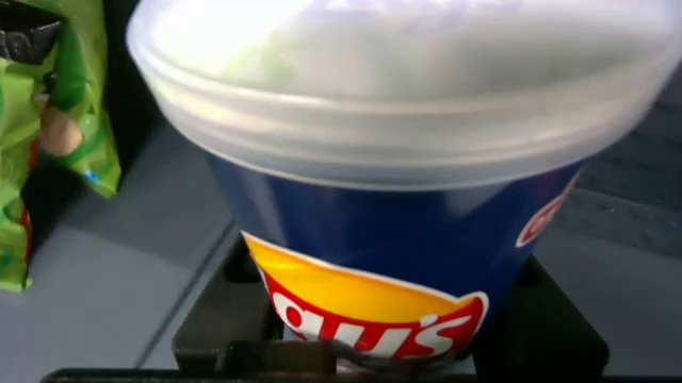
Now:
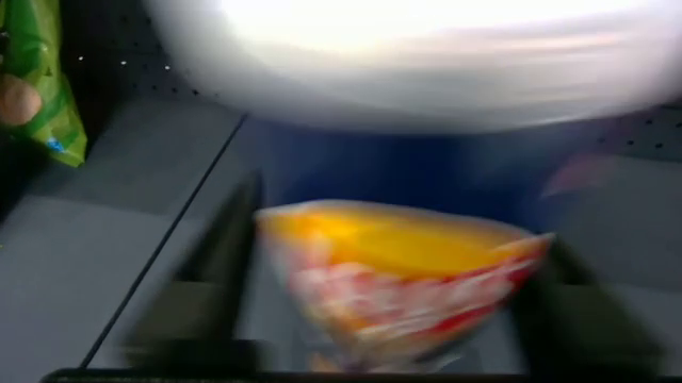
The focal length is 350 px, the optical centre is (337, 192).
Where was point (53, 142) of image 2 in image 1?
[90, 174]
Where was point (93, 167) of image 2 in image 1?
[123, 199]
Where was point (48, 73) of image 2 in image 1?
[90, 111]
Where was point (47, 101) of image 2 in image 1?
[87, 136]
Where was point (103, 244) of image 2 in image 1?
[124, 291]
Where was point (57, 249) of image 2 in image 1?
[81, 291]
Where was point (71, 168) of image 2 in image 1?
[104, 199]
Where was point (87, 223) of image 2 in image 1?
[112, 265]
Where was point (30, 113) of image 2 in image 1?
[70, 146]
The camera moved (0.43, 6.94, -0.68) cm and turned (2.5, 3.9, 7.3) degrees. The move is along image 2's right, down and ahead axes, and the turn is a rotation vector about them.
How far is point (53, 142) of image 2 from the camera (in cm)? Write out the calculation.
Match in image 1: (90, 174)
Lens distortion: small
Without the rotation = (90, 174) rotated by (-2.5, -3.9, -7.3) degrees = (53, 223)
Parallax in y = 223 - 142 = 81 px
Pixels from centre = 223 - 192 = 31 px
Depth = (focal length × move down - pixels from centre × move ahead) / parallax = (350 × 6.94 - 31 × (-0.68)) / 81 = (2429 - (-21.08)) / 81 = 2450.08 / 81 = 30.2 cm
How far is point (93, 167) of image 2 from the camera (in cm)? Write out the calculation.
Match in image 1: (123, 199)
Lens distortion: small
Without the rotation = (123, 199) rotated by (-2.5, -3.9, -7.3) degrees = (92, 245)
Parallax in y = 245 - 167 = 78 px
Pixels from centre = 245 - 192 = 53 px
Depth = (focal length × move down - pixels from centre × move ahead) / parallax = (350 × 6.94 - 53 × (-0.68)) / 78 = (2429 - (-36.04)) / 78 = 2465.04 / 78 = 31.6 cm
